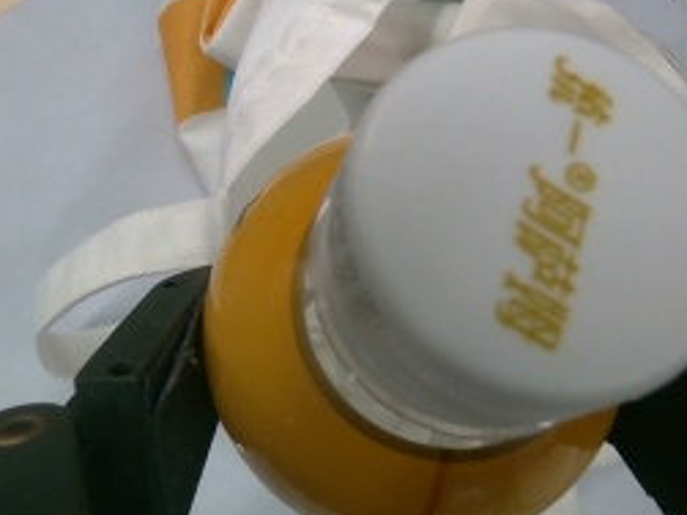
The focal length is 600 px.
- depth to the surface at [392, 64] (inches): 11.7
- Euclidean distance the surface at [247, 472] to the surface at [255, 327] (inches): 9.2
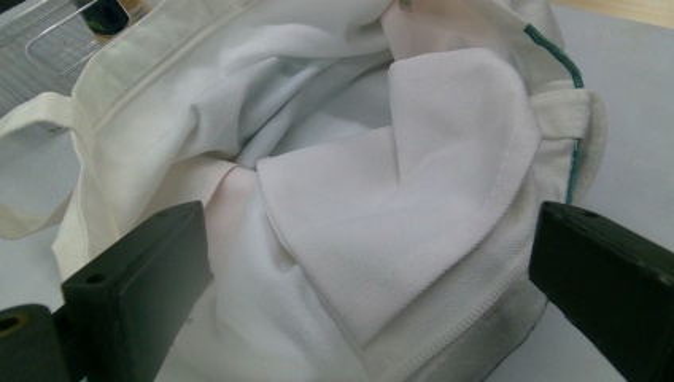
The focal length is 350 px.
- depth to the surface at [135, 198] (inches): 7.0
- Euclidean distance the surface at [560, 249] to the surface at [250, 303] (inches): 3.9
